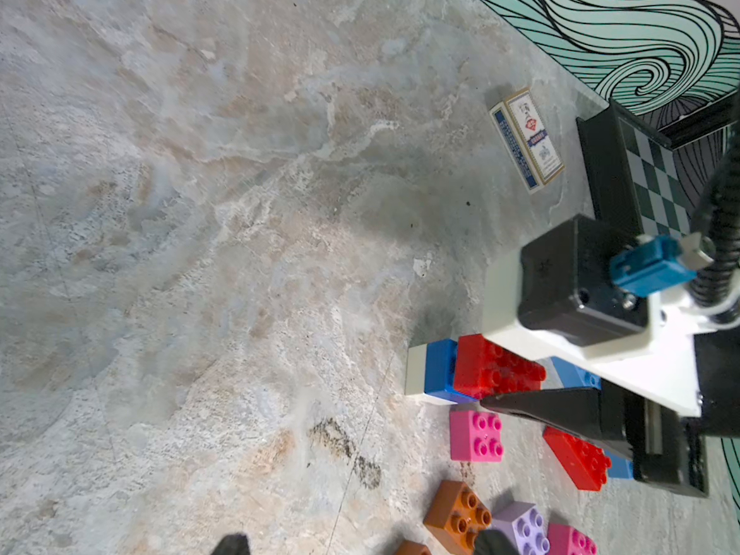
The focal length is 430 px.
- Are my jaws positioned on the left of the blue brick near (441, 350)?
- Yes.
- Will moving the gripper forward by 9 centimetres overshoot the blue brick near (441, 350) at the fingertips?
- No.
